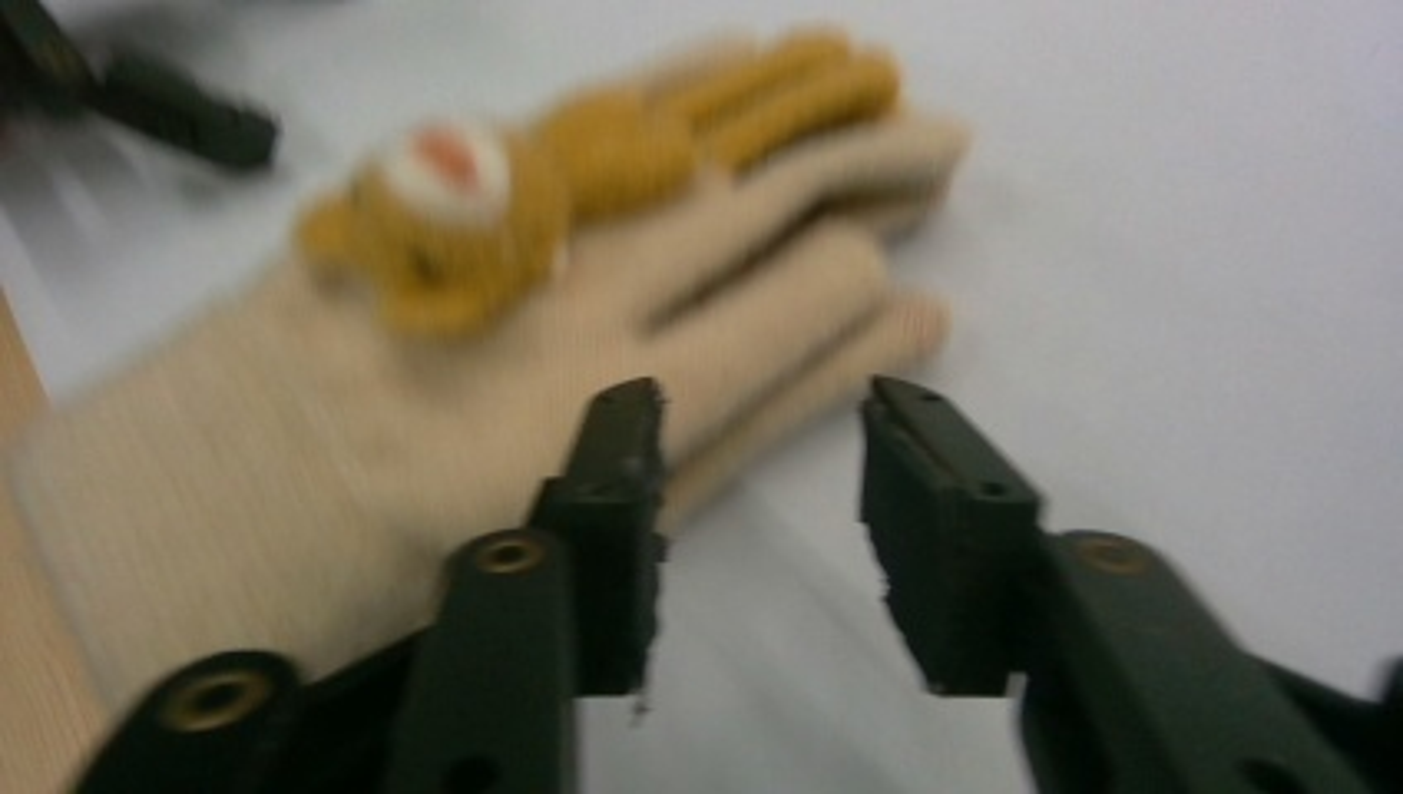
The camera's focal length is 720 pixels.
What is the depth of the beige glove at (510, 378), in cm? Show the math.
Actual size ≈ 18.2 cm
Opposite edges: (51, 574), (928, 201)
Apparent size = sqrt((928 - 51)^2 + (574 - 201)^2) = 953 px
Distance from the camera = focal length * actual size / apparent size = 720 * 18.2 / 953 = 13.8 cm
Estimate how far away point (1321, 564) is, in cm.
13.1
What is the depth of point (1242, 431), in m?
0.144
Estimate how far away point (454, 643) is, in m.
0.056
